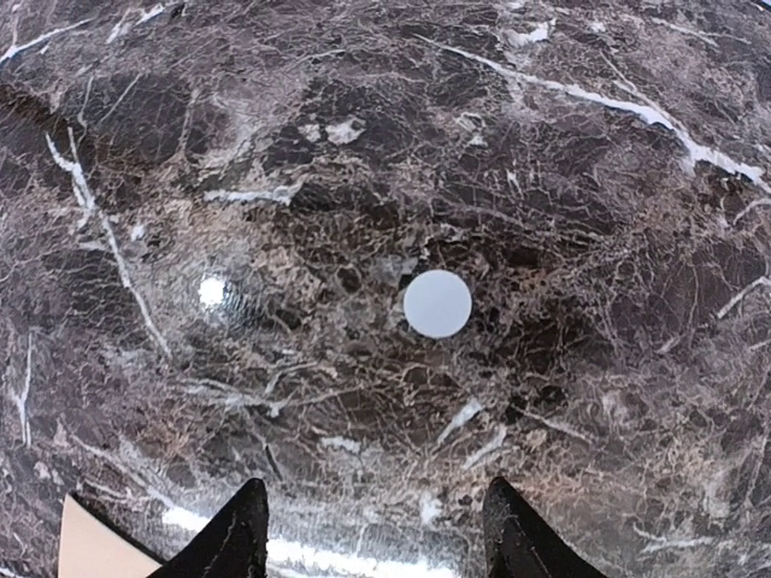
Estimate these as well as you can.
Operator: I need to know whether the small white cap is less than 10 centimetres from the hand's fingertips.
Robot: yes
